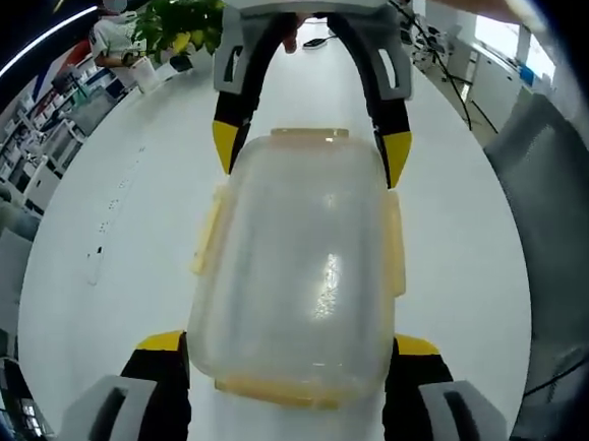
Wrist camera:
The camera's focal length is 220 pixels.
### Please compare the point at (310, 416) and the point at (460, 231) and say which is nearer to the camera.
the point at (310, 416)

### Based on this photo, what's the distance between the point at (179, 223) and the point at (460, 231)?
about 31 cm

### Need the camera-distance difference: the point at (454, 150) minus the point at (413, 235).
about 5 cm

